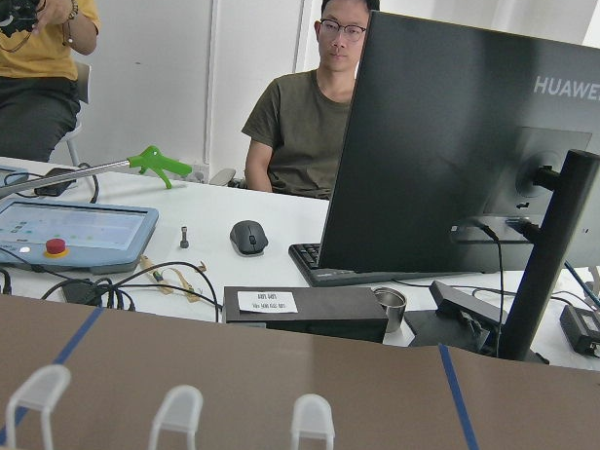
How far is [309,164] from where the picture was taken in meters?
1.482

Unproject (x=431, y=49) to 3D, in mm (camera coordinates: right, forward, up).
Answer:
(140, 482, 188)

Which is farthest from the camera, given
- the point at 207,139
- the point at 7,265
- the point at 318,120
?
the point at 207,139

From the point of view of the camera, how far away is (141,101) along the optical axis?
7.566 ft

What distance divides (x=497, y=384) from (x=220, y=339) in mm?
304

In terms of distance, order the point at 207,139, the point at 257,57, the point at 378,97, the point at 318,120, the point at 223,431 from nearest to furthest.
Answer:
1. the point at 223,431
2. the point at 378,97
3. the point at 318,120
4. the point at 257,57
5. the point at 207,139

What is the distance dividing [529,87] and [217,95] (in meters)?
1.956

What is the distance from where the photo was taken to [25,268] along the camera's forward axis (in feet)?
2.384

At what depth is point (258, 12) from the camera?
6.957 ft

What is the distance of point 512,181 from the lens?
585 millimetres

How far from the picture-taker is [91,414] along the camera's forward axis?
0.387 metres

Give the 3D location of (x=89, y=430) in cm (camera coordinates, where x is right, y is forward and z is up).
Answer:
(-17.6, 37.4, -17.1)

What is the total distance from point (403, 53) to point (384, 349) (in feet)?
1.072

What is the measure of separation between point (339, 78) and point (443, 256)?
965mm

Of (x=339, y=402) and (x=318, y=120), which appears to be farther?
(x=318, y=120)

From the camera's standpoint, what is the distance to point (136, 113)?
7.649ft

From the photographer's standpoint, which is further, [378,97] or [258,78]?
[258,78]

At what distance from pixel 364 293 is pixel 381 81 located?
12.84 inches

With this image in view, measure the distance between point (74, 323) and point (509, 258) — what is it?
0.581 m

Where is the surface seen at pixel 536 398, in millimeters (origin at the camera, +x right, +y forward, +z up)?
(249, 475, -184)

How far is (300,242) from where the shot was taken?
958mm

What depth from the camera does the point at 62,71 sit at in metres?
1.522

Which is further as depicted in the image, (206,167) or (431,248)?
(206,167)
